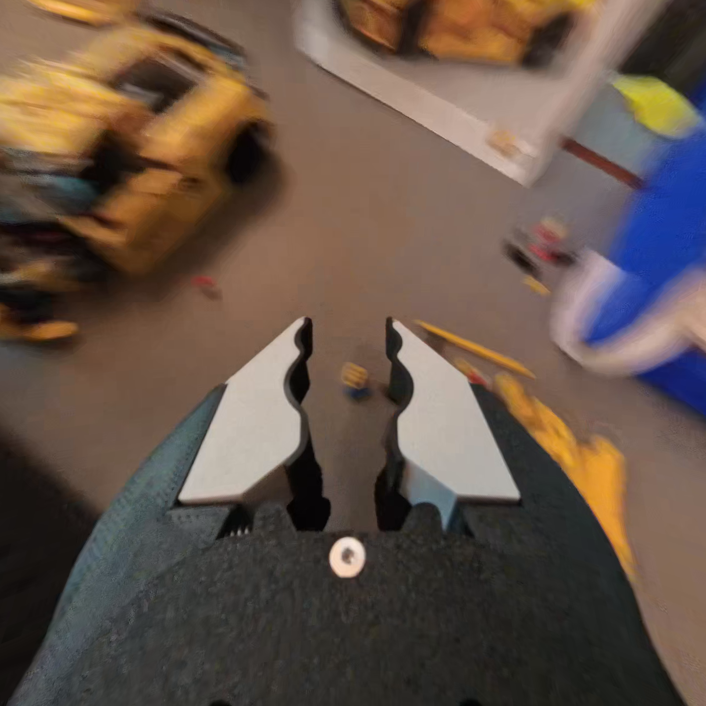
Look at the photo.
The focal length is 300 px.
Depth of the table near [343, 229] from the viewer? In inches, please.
10.1
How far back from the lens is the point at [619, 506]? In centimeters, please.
20.1
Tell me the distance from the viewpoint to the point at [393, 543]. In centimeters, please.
5.1
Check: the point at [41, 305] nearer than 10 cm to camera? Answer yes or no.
No.
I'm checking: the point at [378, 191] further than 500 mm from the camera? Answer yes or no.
No.
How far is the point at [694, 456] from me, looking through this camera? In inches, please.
8.6
